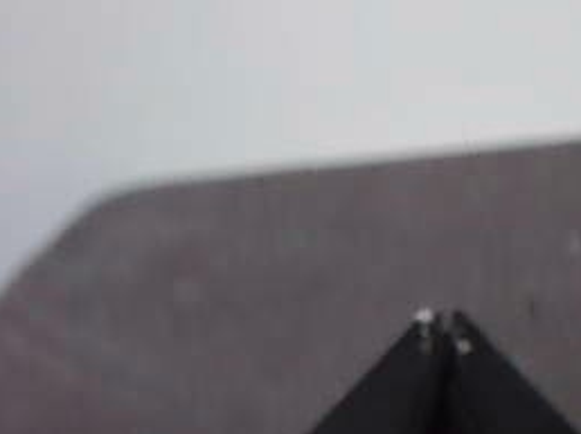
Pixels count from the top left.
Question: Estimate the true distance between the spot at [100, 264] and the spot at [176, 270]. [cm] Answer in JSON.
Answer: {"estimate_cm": 6.3}

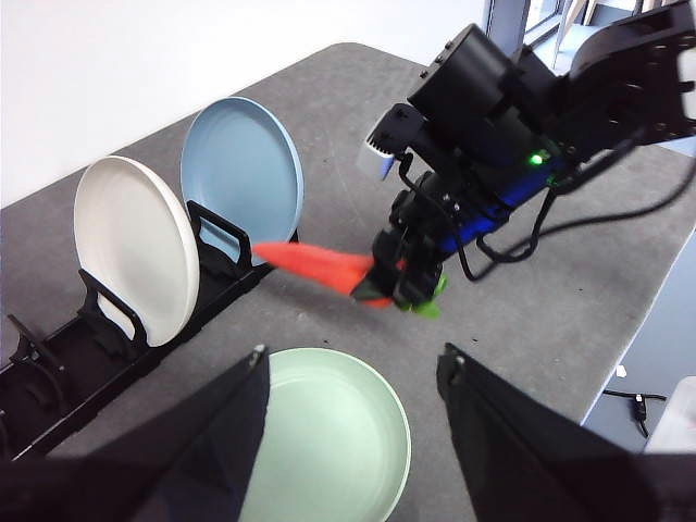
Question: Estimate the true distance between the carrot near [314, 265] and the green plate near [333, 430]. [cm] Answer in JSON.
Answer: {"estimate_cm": 15.8}

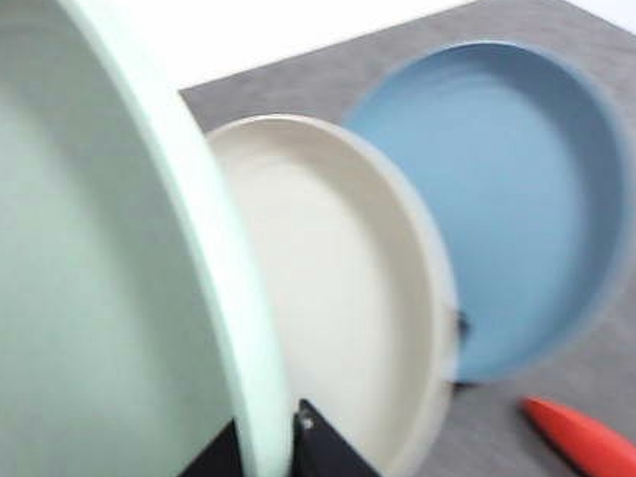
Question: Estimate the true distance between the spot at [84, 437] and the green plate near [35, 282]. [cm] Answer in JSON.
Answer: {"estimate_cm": 4.3}

